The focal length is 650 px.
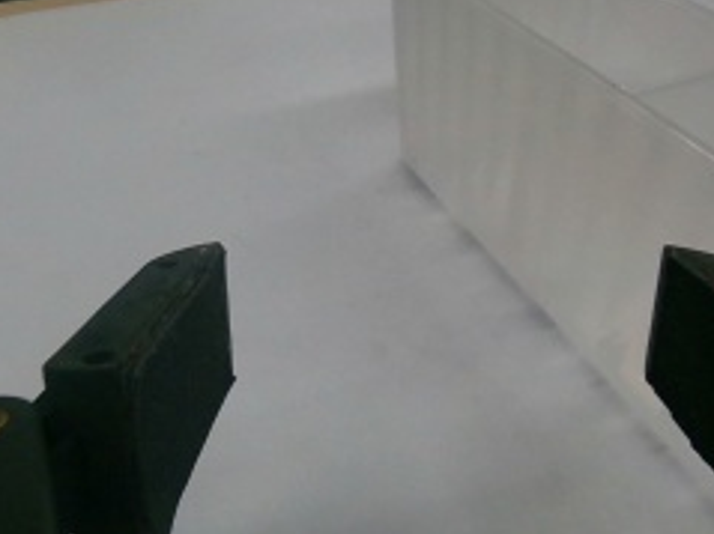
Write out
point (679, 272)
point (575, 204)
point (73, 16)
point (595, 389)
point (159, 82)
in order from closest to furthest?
1. point (679, 272)
2. point (575, 204)
3. point (595, 389)
4. point (159, 82)
5. point (73, 16)

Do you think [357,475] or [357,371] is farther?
[357,371]

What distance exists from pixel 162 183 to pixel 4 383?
0.327 feet

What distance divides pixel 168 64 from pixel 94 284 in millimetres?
155

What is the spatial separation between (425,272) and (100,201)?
5.19 inches

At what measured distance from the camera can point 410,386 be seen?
197mm

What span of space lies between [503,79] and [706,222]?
7.2 centimetres

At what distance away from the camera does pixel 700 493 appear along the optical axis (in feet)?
0.565

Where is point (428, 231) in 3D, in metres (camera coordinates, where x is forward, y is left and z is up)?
(0.245, -0.027, 0.014)

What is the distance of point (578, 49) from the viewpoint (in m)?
0.293

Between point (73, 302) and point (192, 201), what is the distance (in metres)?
0.061

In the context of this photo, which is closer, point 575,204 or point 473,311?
point 575,204

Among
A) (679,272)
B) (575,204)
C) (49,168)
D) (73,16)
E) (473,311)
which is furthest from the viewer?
(73,16)

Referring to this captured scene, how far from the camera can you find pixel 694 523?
0.167 metres

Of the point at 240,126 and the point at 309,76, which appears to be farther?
the point at 309,76

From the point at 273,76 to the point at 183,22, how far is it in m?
0.084

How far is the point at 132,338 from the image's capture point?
7.2 cm

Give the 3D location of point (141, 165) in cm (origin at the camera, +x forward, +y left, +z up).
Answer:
(27.4, 9.0, 4.3)

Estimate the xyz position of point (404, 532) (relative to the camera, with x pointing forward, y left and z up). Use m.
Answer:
(0.167, -0.012, -0.068)

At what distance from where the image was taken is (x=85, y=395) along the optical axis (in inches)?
2.66

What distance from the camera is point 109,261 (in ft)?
0.770

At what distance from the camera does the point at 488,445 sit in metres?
0.183

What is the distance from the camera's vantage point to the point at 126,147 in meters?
0.283
